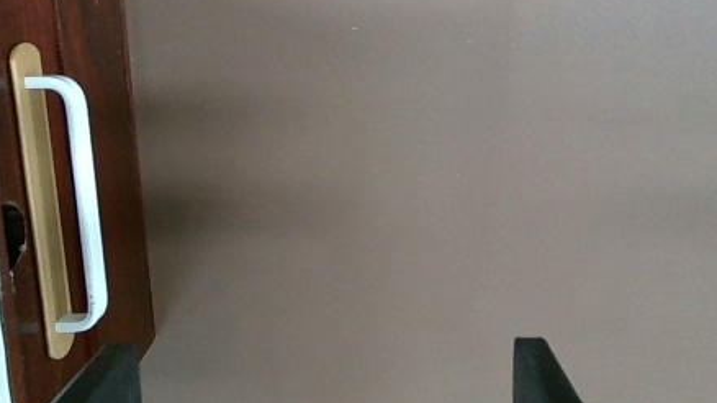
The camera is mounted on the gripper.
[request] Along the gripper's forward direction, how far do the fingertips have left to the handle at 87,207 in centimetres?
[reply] Approx. 24.6cm.
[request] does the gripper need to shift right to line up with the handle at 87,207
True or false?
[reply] False.
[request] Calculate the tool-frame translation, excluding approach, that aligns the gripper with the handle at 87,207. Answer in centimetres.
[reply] Left by 17.1cm, down by 4.8cm.
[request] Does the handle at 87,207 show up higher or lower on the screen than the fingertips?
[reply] Higher.
